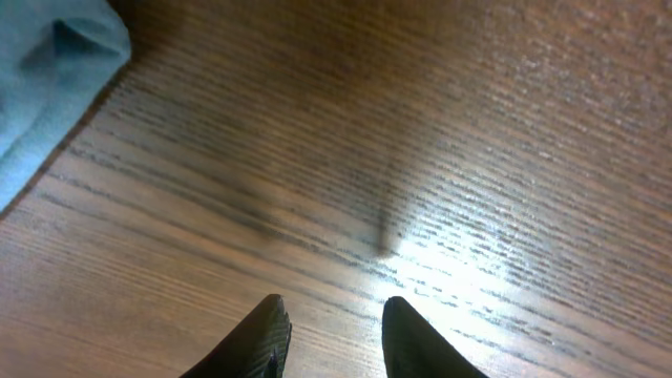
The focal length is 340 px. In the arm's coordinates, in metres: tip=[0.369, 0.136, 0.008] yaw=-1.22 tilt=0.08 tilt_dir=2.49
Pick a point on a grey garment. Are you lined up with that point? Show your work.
Grey garment: pixel (64, 36)
Where the gripper would land: (336, 272)
Error right in the image ≈ -0.064 m
Error up in the image ≈ 0.069 m
Image right, in the arm's axes = (cos(yaw), sin(yaw)) = (cos(-1.22), sin(-1.22)) = (0.344, -0.939)
Image up, in the arm's axes = (-sin(yaw), cos(yaw)) = (0.939, 0.344)
Move = error right × image right + error up × image up = -0.064 × (0.344, -0.939) + 0.069 × (0.939, 0.344) = (0.043, 0.084) m
Goal = tip + move = (0.369, 0.136) + (0.043, 0.084) = (0.412, 0.220) m
Length of the move = √(0.043² + 0.084²) = 0.094 m
Lined up (within 0.02 m)? 0.094 ≥ 0.02, so no
